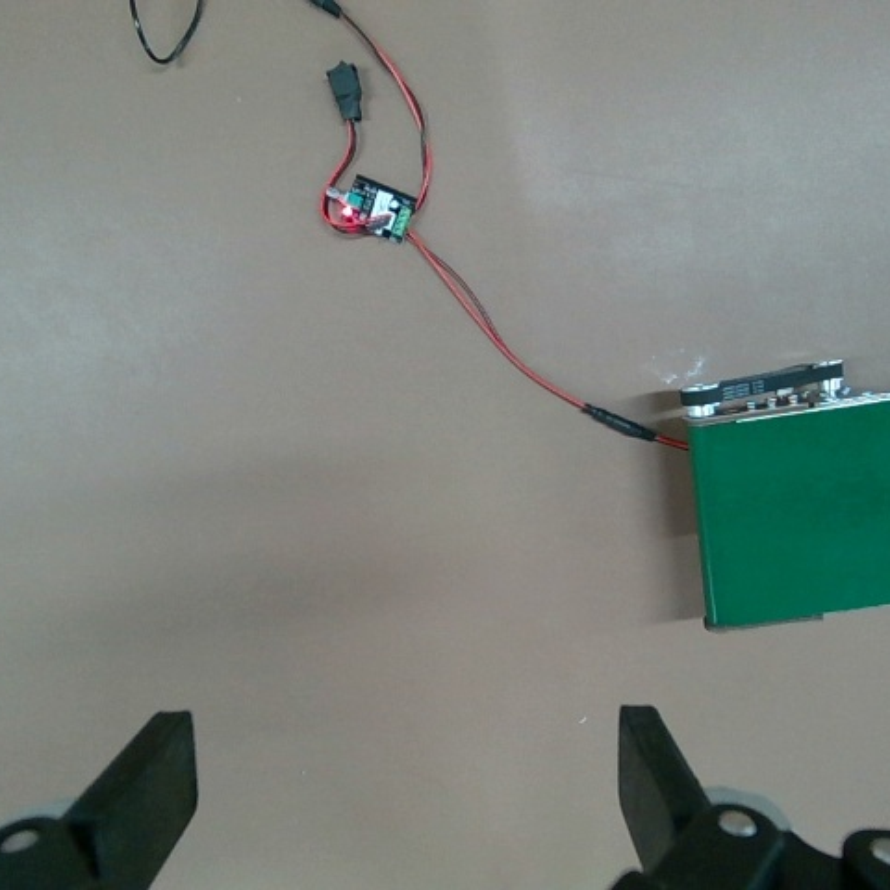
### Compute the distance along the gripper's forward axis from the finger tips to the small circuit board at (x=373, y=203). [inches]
15.1 inches

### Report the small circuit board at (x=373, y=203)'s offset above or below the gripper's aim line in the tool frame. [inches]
8.4 inches up

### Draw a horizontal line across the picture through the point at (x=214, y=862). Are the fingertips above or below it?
above

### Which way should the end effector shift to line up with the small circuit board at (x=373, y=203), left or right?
left

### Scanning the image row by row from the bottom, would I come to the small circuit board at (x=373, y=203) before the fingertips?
no

